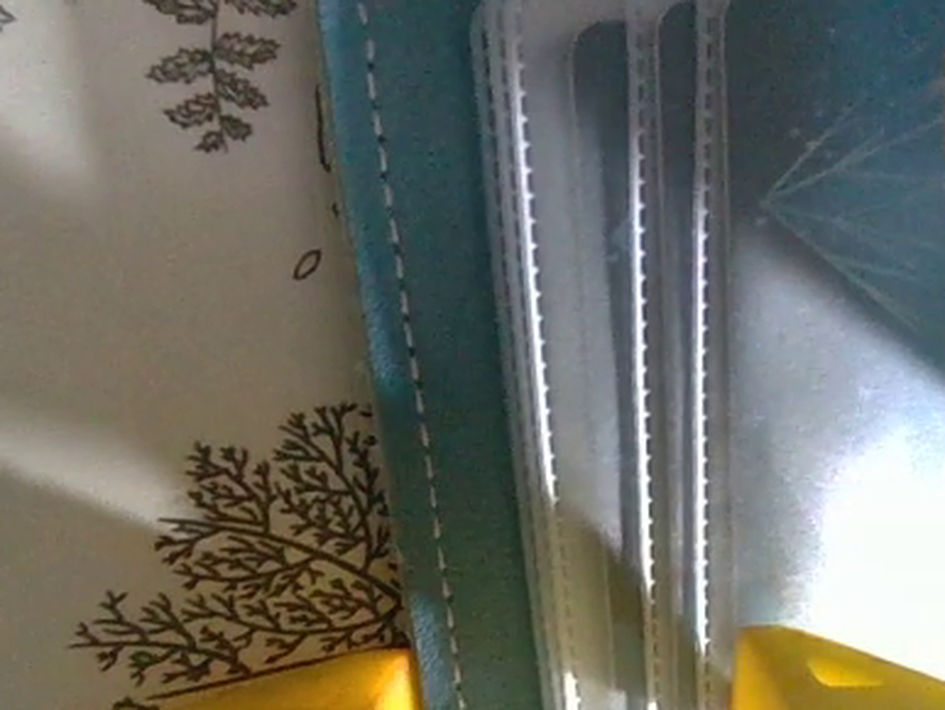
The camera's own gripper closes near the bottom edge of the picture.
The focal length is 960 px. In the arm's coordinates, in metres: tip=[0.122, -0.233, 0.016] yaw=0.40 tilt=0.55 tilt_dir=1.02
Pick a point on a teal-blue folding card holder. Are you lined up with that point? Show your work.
Teal-blue folding card holder: at (410, 356)
Going straight down, the gripper lands at: (577, 678)
Gap right in the image ≈ -0.016 m
Gap up in the image ≈ 0.034 m
Image right, in the arm's axes = (cos(yaw), sin(yaw)) = (cos(0.40), sin(0.40)) = (0.921, 0.389)
Image up, in the arm's axes = (-sin(yaw), cos(yaw)) = (-0.389, 0.921)
Move = gap right × image right + gap up × image up = -0.016 × (0.921, 0.389) + 0.034 × (-0.389, 0.921) = (-0.028, 0.025) m
Target = tip + move = (0.122, -0.233) + (-0.028, 0.025) = (0.094, -0.208) m
Length of the move = √((-0.028)² + 0.025²) = 0.038 m
Lined up (within 0.02 m)? 0.038 ≥ 0.02, so no
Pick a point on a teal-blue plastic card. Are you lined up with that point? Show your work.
Teal-blue plastic card: at (919, 282)
Going straight down, the gripper lands at: (577, 678)
Gap right in the image ≈ 0.033 m
Gap up in the image ≈ 0.038 m
Image right, in the arm's axes = (cos(yaw), sin(yaw)) = (cos(0.40), sin(0.40)) = (0.921, 0.389)
Image up, in the arm's axes = (-sin(yaw), cos(yaw)) = (-0.389, 0.921)
Move = gap right × image right + gap up × image up = 0.033 × (0.921, 0.389) + 0.038 × (-0.389, 0.921) = (0.016, 0.048) m
Target = tip + move = (0.122, -0.233) + (0.016, 0.048) = (0.138, -0.185) m
Length of the move = √(0.016² + 0.048²) = 0.051 m
Lined up (within 0.02 m)? 0.051 ≥ 0.02, so no
